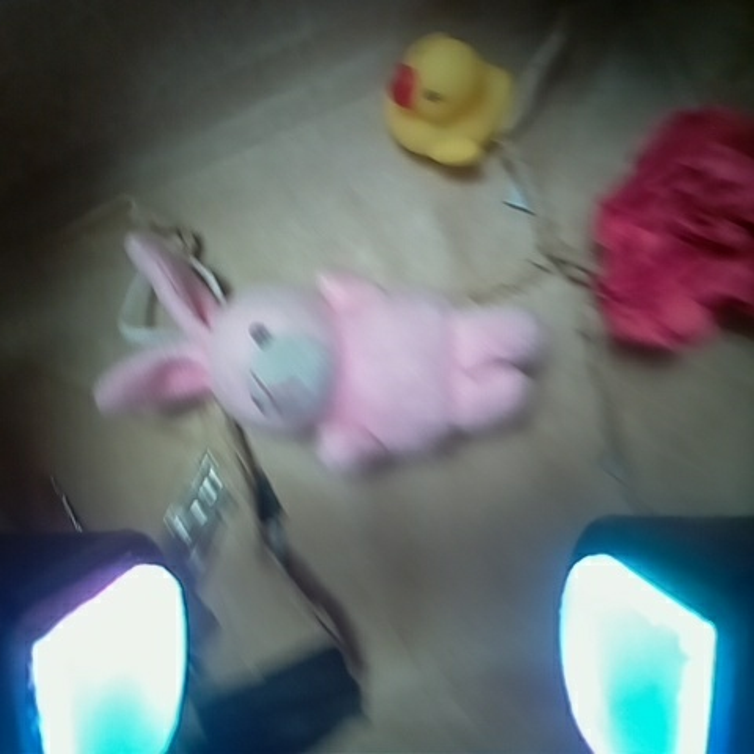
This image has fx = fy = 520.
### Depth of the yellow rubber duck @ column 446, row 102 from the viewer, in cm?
Approx. 12.6 centimeters

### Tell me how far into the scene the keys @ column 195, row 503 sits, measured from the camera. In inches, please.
Approx. 5.8 inches

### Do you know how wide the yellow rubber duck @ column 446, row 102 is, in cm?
Approx. 3.3 centimeters

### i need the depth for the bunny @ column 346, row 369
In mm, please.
Approx. 119 millimeters

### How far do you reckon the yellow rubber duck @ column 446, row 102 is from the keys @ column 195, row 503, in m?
Approx. 0.126 meters

